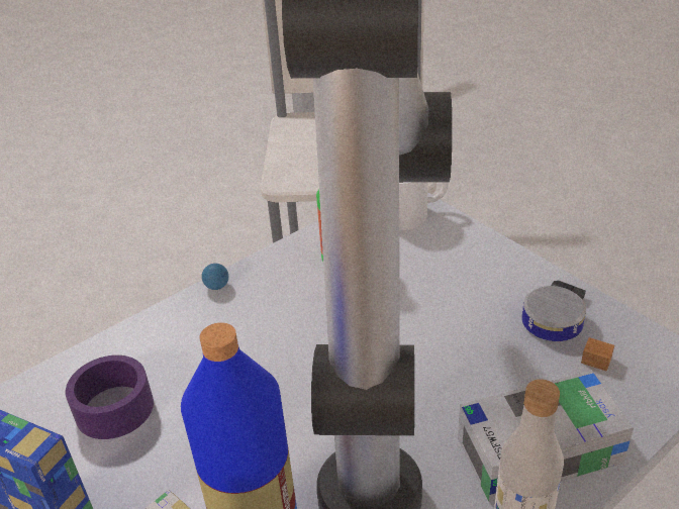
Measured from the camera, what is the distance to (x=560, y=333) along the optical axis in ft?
3.44

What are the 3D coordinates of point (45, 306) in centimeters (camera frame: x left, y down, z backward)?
(85.9, 15.3, -236.5)

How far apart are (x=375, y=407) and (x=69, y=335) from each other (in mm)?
1723

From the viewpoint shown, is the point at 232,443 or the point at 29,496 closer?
the point at 232,443

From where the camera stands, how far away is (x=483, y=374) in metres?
1.03

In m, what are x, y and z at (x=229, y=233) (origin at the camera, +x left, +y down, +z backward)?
(0.357, -0.068, -2.604)

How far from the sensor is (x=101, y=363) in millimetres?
1015

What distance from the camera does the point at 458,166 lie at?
2863 mm

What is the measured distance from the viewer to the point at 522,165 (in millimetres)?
2848

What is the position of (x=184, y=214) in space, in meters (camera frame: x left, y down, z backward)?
(0.523, -0.135, -2.703)

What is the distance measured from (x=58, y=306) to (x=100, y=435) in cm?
148.9

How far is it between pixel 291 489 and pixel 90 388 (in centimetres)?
36.8

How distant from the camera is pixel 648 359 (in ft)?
3.38

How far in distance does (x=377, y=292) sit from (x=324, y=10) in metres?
0.24

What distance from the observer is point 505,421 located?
0.88 m

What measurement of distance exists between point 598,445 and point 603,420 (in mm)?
29

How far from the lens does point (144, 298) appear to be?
237.0cm

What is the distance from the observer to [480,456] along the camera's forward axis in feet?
2.86

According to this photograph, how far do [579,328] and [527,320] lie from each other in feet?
0.23
